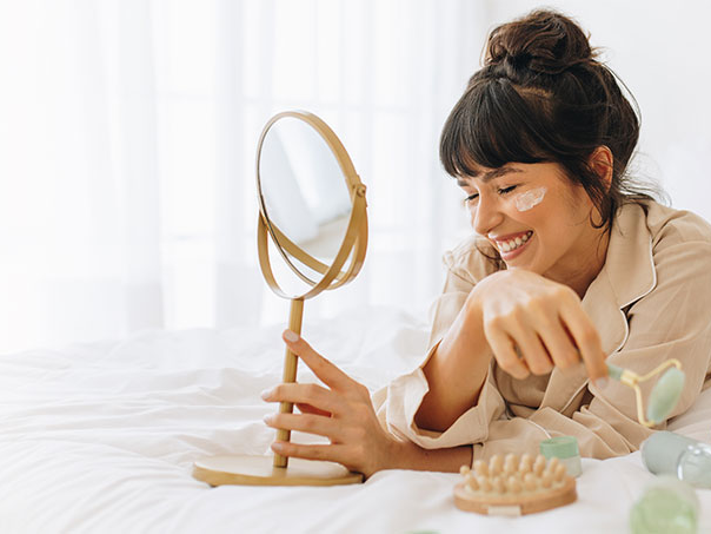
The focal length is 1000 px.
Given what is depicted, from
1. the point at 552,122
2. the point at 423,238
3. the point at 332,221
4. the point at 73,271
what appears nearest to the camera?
the point at 332,221

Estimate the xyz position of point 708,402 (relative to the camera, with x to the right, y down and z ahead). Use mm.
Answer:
(459, 176, 1307)

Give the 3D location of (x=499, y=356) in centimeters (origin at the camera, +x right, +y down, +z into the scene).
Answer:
(12, 8, 87)

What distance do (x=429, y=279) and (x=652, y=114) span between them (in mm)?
975

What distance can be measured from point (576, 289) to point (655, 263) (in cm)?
15

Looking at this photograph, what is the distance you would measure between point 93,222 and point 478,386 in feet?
5.76

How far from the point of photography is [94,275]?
2.68 meters

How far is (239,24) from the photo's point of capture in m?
2.94

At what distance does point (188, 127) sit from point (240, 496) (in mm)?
2142

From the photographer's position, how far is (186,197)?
9.63 ft

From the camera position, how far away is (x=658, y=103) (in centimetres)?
310

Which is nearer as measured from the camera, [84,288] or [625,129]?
[625,129]

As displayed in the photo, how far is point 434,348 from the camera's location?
1.16m

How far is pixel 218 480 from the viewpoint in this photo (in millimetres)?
1000

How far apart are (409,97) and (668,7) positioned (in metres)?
0.92

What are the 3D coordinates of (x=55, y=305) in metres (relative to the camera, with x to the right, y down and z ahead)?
(-0.79, 0.10, 2.62)

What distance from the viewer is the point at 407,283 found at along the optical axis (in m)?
3.56

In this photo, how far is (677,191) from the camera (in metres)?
2.54

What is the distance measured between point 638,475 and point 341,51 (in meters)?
2.57

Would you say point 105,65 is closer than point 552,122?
No

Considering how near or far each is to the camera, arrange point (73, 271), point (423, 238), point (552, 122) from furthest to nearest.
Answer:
point (423, 238), point (73, 271), point (552, 122)

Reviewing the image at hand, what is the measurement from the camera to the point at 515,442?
1.11m

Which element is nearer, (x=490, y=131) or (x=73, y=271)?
(x=490, y=131)
